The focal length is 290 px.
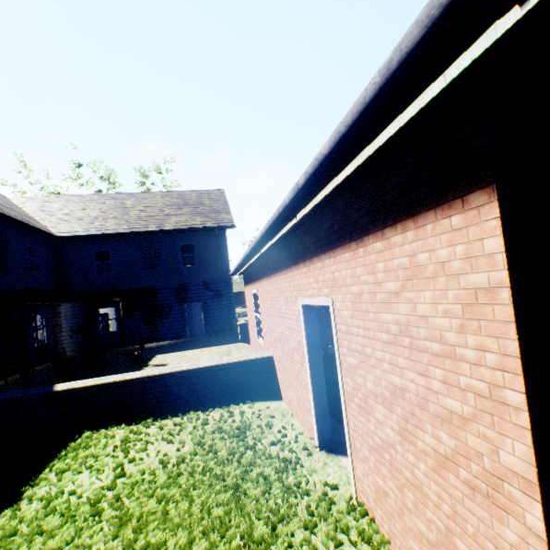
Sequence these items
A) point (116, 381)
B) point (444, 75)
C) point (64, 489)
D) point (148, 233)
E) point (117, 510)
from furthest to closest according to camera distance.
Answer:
point (148, 233) → point (116, 381) → point (64, 489) → point (117, 510) → point (444, 75)

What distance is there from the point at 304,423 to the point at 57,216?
71.2 ft

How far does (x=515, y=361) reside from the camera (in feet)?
4.38

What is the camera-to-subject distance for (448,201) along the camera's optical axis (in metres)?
1.62

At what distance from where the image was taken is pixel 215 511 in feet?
10.0

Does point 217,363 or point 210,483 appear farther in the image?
point 217,363

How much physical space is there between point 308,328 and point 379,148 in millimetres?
2931

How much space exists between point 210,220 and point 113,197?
8.60 metres

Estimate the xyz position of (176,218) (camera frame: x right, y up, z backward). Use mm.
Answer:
(-6637, 3753, -19912)

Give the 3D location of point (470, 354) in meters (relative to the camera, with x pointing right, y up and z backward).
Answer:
(1.04, -0.42, -1.56)

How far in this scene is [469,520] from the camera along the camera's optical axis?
65.6 inches

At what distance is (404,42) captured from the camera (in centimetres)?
121

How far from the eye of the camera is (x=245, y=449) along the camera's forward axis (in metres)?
4.29

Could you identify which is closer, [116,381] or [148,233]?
[116,381]

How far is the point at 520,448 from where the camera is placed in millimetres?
1341

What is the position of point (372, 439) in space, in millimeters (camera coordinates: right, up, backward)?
(897, -1519, -2676)

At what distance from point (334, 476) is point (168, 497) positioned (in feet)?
6.65

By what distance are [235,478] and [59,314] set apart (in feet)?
58.2

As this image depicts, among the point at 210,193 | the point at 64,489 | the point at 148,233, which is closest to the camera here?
the point at 64,489

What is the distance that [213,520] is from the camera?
2976 millimetres

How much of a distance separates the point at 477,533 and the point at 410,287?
1.43 metres

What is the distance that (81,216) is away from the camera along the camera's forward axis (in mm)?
19493

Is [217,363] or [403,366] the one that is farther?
[217,363]
